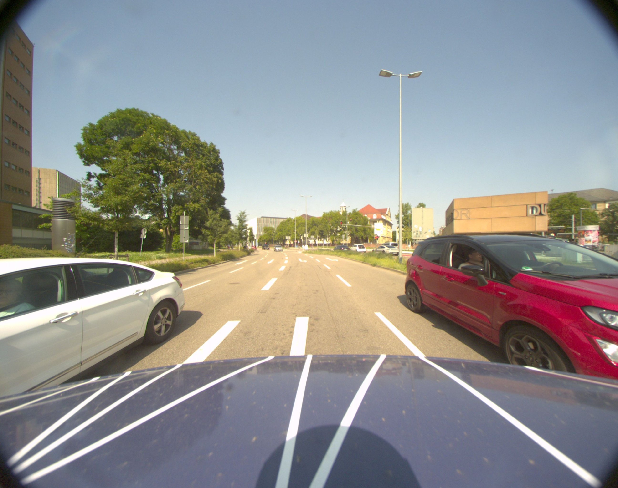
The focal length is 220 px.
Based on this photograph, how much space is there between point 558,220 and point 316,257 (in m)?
106

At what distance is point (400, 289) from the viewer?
7585 mm

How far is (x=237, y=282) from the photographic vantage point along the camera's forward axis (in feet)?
33.0

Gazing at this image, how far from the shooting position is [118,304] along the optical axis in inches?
112

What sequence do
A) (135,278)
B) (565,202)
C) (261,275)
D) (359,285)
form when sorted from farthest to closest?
1. (565,202)
2. (261,275)
3. (359,285)
4. (135,278)

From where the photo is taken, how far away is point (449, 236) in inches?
1441

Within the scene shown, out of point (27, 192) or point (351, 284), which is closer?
point (351, 284)

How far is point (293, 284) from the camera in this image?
904 cm

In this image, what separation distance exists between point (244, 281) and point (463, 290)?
9132 mm

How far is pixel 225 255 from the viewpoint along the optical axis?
77.3 feet

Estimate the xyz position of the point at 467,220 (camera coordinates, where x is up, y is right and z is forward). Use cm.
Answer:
(349, 2103, 2892)

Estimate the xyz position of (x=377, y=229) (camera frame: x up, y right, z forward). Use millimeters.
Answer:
(3674, 14475, 46510)

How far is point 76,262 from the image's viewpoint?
12.8 m

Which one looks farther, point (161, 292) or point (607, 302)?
point (161, 292)

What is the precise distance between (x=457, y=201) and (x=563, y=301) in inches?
1304

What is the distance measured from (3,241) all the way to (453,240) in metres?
48.3

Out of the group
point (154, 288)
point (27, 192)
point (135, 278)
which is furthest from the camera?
point (27, 192)

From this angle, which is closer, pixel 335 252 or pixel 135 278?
pixel 135 278

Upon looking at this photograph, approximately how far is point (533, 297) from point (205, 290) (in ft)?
29.8

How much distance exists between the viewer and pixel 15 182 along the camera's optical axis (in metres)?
35.4

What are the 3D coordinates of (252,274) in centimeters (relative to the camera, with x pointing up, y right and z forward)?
(-166, -337, 1268)

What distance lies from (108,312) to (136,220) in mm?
10443

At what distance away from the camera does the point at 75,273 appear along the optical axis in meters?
2.69
